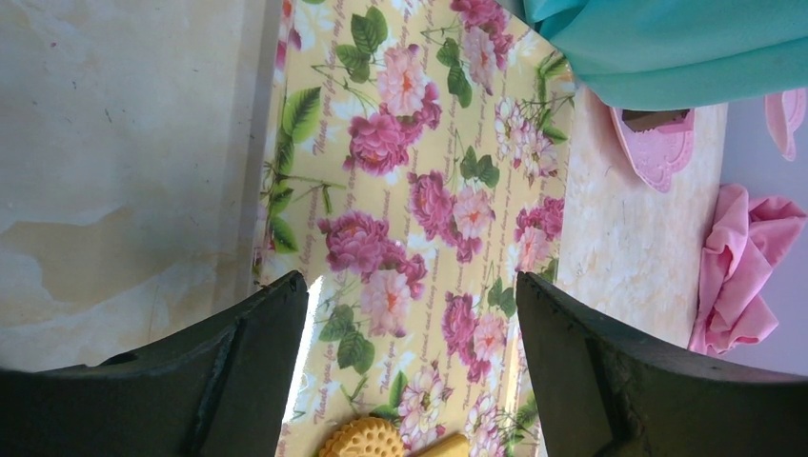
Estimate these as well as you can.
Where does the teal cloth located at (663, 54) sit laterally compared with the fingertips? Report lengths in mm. Right: 126 millimeters
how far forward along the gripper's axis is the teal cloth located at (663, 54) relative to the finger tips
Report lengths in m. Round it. 0.12 meters
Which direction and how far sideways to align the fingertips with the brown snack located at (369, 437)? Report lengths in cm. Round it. Left: 2 centimeters
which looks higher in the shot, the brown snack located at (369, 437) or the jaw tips The jaw tips
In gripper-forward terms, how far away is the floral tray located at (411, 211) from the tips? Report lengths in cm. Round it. 6 centimeters
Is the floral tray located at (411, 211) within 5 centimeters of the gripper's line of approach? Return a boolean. True
